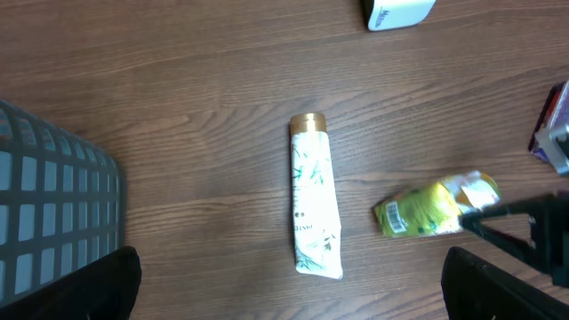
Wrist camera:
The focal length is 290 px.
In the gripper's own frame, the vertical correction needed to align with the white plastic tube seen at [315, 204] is 5.2 in down.
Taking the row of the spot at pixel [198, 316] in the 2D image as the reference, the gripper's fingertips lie above it.
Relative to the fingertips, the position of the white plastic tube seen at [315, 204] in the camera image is higher.
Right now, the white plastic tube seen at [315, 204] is 10.4 in from the gripper tips.
